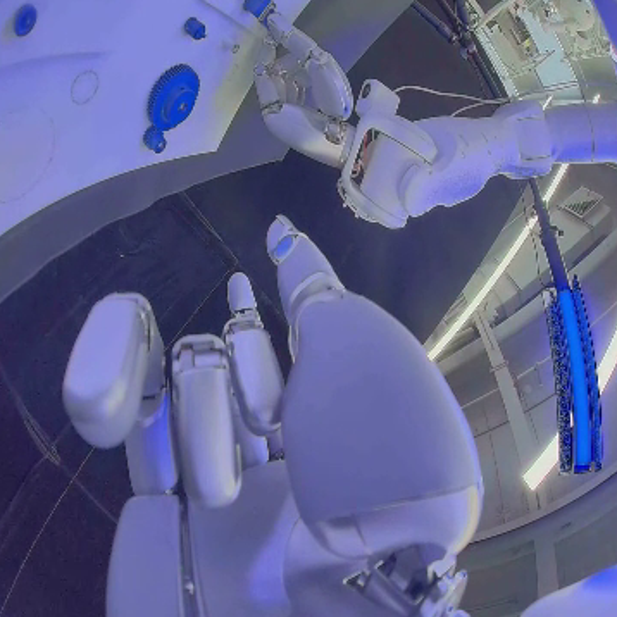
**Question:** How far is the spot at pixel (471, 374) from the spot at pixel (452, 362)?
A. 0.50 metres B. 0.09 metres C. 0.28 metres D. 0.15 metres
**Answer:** C. 0.28 metres

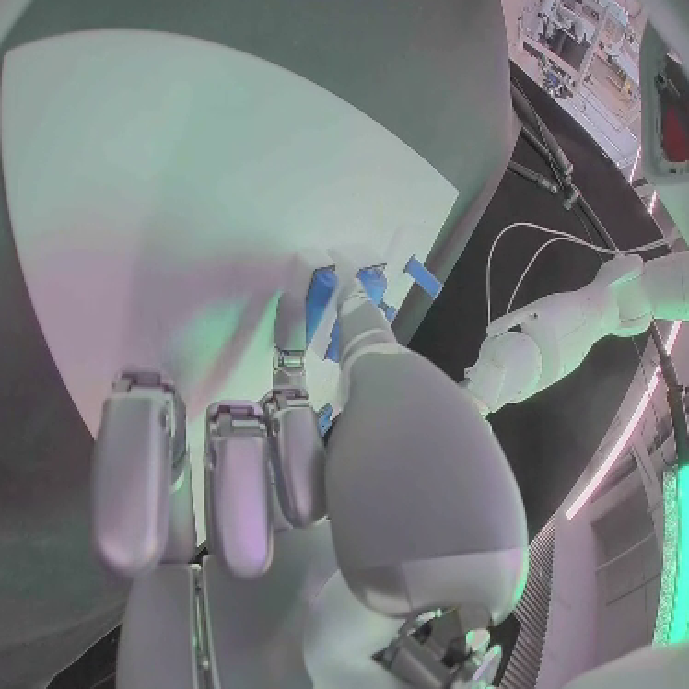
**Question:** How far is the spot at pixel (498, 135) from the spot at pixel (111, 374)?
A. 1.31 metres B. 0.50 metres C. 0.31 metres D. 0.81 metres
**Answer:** B. 0.50 metres

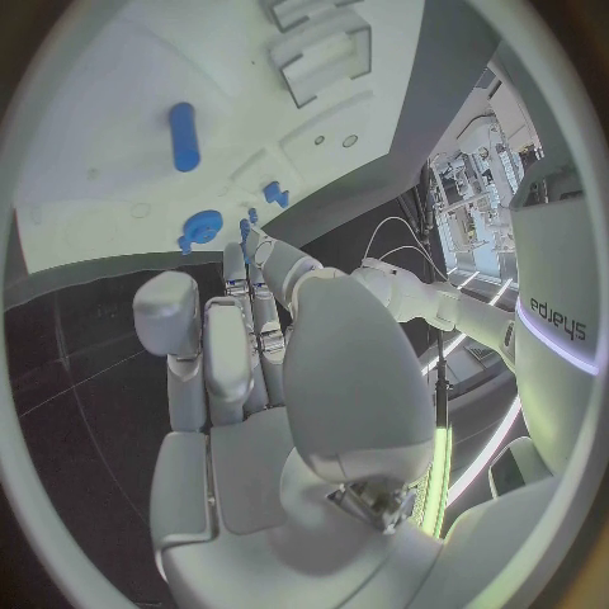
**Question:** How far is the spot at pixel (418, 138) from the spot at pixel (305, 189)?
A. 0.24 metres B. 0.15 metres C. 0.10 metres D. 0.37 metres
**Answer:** A. 0.24 metres

